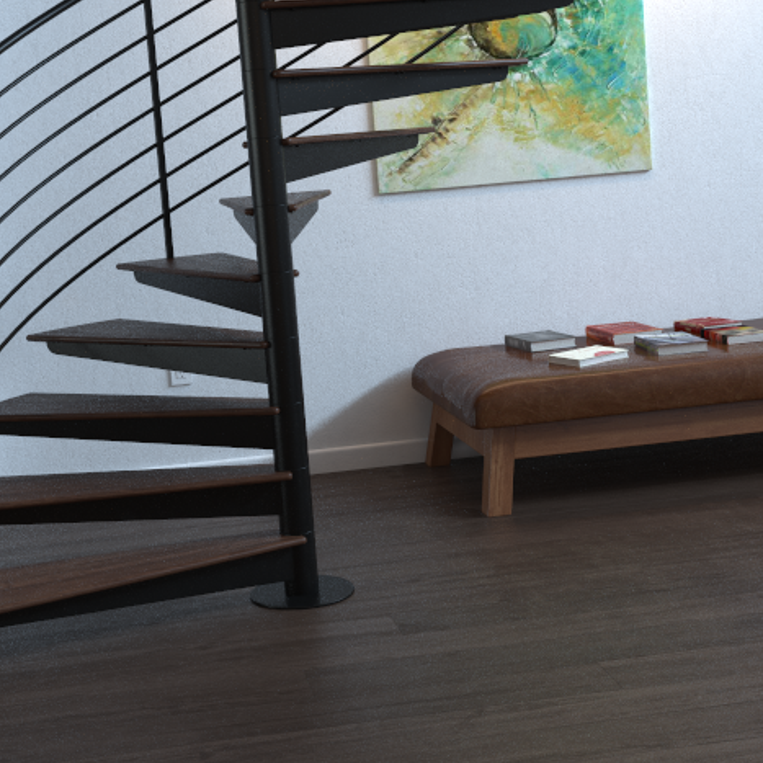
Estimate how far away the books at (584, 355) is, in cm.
504.0
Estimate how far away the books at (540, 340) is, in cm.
543.6
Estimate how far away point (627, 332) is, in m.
5.431
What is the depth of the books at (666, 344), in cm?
512.3
